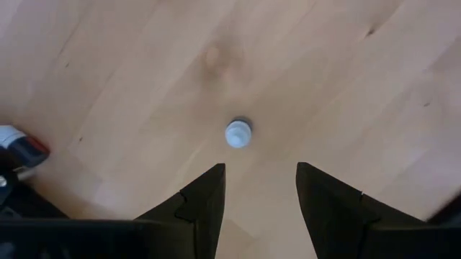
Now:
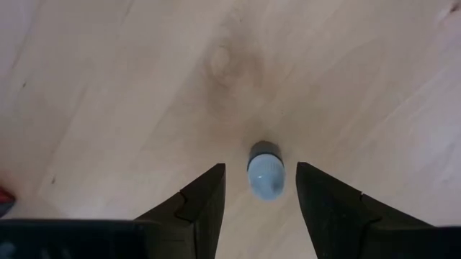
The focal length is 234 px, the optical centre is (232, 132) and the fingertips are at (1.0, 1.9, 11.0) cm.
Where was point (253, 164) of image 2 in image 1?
[231, 129]
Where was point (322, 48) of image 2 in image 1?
[284, 51]
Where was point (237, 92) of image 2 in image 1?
[223, 79]
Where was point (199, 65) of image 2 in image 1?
[197, 58]
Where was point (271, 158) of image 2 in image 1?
[243, 125]
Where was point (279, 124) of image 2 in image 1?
[253, 104]
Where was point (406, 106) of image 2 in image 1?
[343, 95]
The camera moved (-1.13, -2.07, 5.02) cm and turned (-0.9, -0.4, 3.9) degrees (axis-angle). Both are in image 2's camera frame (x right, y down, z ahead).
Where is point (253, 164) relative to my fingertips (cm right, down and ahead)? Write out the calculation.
In image 1: (231, 129)
Lens distortion: small
With the camera's turn undone = (231, 129) rotated by (0.9, 0.4, -3.9) degrees = (232, 125)
Disparity in y = 125 − 164 = -39 px
Pixels from centre = 125 − 132 = -7 px
Depth = (focal length × move down − pixels from centre × move ahead) ÷ disparity = (234 × (-2.07) − (-7) × 5.02) ÷ (-39) = (-484.38 − (-35.14)) ÷ (-39) = -449.24 ÷ (-39) = 11.5 cm
Right of the camera = (x − centre x) × depth ÷ focal length = (253 − 232) × 11.5 ÷ 234 = 1.0 cm
Down from the camera = (y − centre y) × depth ÷ focal length = (164 − 132) × 11.5 ÷ 234 = 1.6 cm
Offset = (right, down, depth) − fingertips = (1.0, 1.6, 11.5) − (1.0, 1.9, 11.0) = (0.0, -0.3, 0.5) cm
Between the fingers? maybe
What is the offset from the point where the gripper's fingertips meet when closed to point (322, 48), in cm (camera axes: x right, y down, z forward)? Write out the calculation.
In image 1: (284, 51)
Lens distortion: small
With the camera's turn undone = (284, 51) rotated by (0.9, 0.4, -3.9) degrees = (280, 43)
Disparity in x = 280 − 322 = -42 px
Pixels from centre = 280 − 232 = 48 px
Depth = (focal length × move right − pixels from centre × move ahead) ÷ disparity = (234 × (-1.13) − 48 × 5.02) ÷ (-42) = (-264.42 − 240.96) ÷ (-42) = -505.38 ÷ (-42) = 12.0 cm
Right of the camera = (x − centre x) × depth ÷ focal length = (322 − 232) × 12.0 ÷ 234 = 4.6 cm
Down from the camera = (y − centre y) × depth ÷ focal length = (48 − 132) × 12.0 ÷ 234 = -4.3 cm
Offset = (right, down, depth) − fingertips = (4.6, -4.3, 12.0) − (1.0, 1.9, 11.0) = (3.6, -6.2, 1.0) cm
Between the fingers? no
